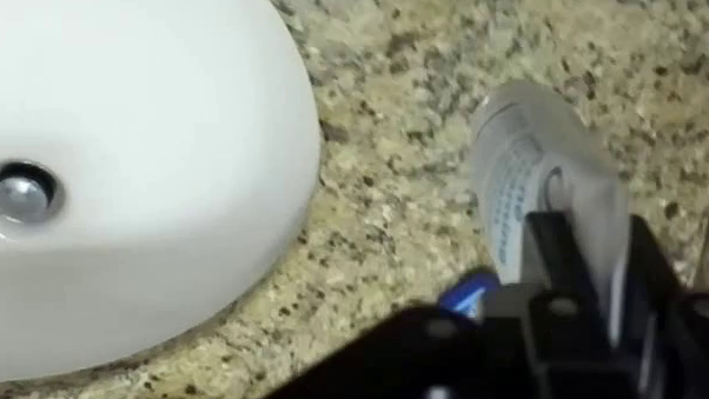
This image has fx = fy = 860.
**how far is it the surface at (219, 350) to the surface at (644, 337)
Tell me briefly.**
My estimate is 423 millimetres.

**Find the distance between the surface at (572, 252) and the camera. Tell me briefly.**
Depth: 147 millimetres.

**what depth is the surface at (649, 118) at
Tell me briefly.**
457 millimetres or so.

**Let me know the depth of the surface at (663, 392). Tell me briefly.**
Maybe 129 millimetres.

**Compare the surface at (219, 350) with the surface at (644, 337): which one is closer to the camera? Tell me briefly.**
I'd say the surface at (644, 337).

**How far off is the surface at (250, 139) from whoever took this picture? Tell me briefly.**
Around 461 millimetres.

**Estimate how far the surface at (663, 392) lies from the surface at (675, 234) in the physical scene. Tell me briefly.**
~399 millimetres

